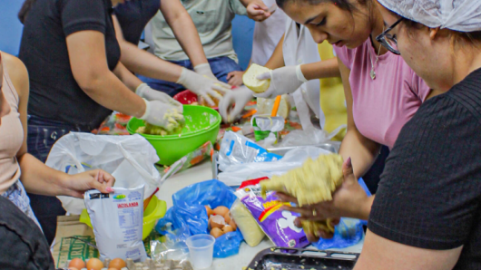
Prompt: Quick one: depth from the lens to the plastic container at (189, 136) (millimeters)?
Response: 2809 millimeters.

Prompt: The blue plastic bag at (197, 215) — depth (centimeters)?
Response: 238.8 centimeters.

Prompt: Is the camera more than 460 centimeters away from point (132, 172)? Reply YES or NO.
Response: NO.

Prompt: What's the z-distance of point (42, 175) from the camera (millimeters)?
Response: 2408 millimeters.

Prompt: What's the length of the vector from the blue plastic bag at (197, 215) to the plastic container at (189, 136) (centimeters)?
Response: 49.1 centimeters.

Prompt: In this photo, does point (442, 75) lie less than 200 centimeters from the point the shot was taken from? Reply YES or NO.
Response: YES.

